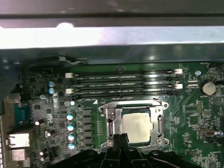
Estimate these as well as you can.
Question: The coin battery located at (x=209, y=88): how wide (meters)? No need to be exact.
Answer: 0.02 m

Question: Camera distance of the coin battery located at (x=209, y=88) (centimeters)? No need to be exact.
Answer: 21 cm

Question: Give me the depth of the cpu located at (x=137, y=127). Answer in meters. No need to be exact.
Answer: 0.20 m

